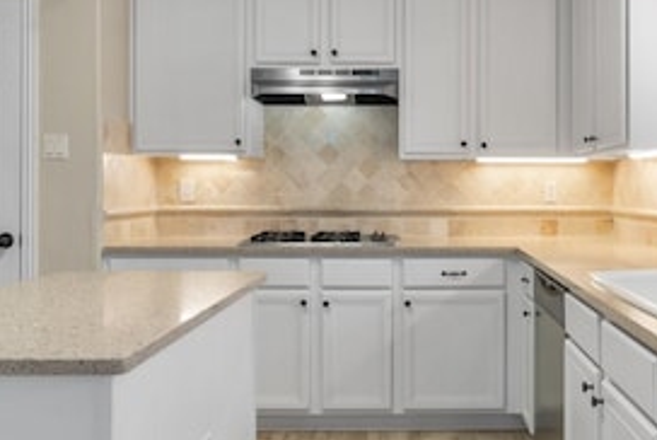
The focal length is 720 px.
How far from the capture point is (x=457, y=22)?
3.62 meters

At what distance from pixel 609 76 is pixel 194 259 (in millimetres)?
2098

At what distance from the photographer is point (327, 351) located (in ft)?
11.6

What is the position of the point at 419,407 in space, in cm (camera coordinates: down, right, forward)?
(90, 45, 348)

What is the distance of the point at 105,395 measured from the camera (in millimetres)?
1325

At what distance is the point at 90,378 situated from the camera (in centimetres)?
133

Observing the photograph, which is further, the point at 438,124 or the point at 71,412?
the point at 438,124

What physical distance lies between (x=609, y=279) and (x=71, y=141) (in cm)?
261

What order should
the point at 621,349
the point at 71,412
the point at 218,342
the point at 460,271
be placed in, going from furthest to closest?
the point at 460,271 → the point at 218,342 → the point at 621,349 → the point at 71,412

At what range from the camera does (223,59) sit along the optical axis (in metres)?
3.76

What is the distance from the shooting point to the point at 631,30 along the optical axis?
8.42ft

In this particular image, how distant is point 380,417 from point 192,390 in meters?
1.94

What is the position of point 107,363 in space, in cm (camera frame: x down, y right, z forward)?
(24, -37, 131)

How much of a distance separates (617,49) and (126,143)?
2458 millimetres

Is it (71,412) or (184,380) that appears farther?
(184,380)

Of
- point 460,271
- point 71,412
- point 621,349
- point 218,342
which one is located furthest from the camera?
point 460,271

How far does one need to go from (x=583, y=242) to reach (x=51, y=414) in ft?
9.09

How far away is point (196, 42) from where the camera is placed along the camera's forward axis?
3.78m

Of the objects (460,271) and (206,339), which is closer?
(206,339)

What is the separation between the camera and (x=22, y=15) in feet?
11.8

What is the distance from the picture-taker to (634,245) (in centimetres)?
327

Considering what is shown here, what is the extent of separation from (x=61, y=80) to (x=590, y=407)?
2828mm

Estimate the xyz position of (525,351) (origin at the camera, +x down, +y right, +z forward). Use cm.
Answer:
(61, 92, 329)
